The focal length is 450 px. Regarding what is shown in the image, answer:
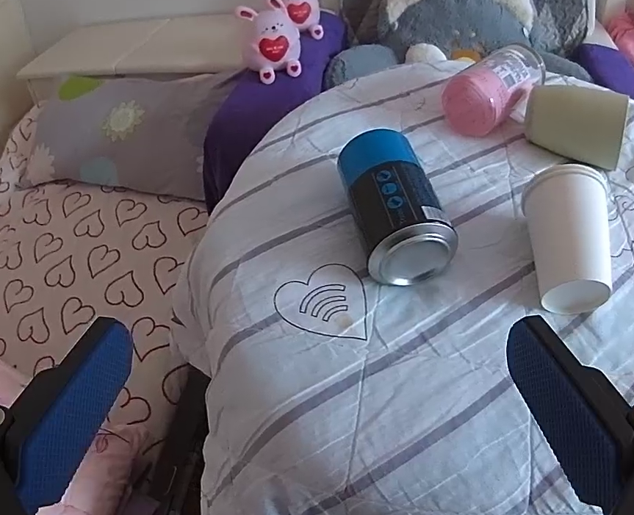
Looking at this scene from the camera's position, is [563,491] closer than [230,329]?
Yes

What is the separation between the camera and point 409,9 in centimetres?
93.9

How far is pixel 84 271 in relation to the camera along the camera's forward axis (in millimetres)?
920

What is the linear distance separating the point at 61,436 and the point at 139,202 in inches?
41.69

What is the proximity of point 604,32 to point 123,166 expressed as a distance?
136.2 centimetres

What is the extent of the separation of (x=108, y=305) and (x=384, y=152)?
737 mm

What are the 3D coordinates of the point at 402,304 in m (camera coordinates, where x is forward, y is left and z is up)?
(0.315, -0.060, -0.034)

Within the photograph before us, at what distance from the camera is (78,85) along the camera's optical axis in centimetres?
115.0

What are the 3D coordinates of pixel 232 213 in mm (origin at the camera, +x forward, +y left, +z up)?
(390, 74, 38)

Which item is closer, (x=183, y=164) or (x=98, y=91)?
(x=183, y=164)

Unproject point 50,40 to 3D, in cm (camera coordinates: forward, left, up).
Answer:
(159.3, 120.6, 92.6)

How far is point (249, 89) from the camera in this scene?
2.629 ft

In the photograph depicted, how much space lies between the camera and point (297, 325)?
0.309 meters

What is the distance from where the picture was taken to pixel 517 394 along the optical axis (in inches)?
10.35

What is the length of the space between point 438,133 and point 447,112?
26 millimetres

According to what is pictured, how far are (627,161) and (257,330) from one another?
16.37 inches

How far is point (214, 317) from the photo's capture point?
0.338m

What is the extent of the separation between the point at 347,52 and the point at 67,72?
3.092 ft

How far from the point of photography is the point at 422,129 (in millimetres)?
452

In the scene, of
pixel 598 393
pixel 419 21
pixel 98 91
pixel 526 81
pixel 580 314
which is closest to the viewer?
pixel 598 393

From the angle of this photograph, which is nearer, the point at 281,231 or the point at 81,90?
the point at 281,231

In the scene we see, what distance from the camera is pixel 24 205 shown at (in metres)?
1.066

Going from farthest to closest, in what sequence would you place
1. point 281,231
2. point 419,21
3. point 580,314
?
point 419,21 → point 281,231 → point 580,314
